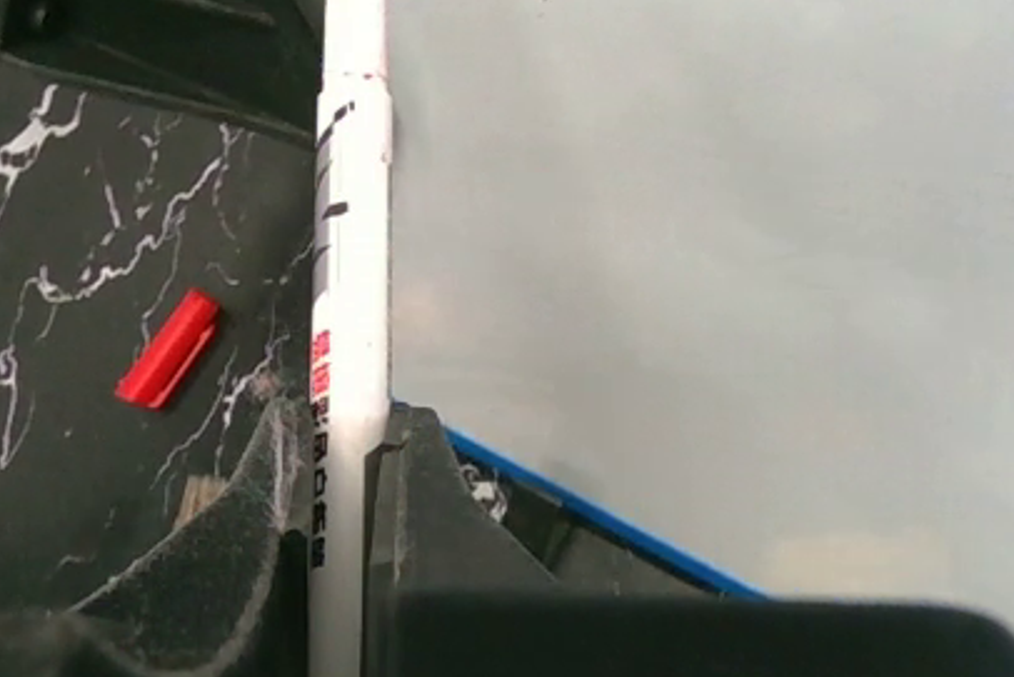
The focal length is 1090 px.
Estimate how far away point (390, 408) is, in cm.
13.6
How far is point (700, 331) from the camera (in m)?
0.222
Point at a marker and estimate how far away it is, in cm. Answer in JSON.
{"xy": [353, 146], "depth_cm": 13.8}
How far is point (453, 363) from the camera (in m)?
0.273
